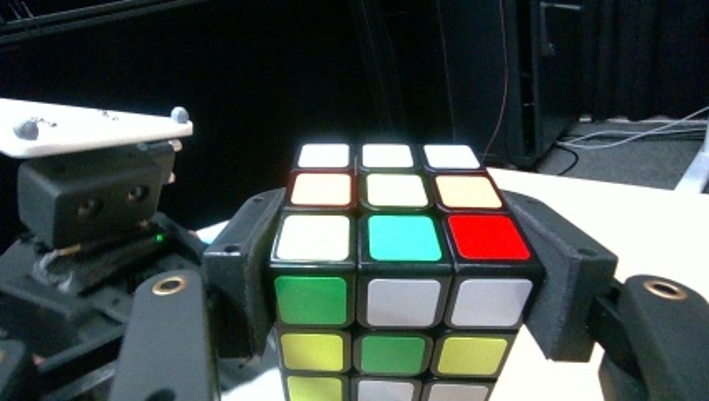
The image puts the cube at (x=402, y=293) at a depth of 3.0 in.
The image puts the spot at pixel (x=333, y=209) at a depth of 3.4 in.
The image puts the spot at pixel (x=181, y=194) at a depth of 40.5 in.
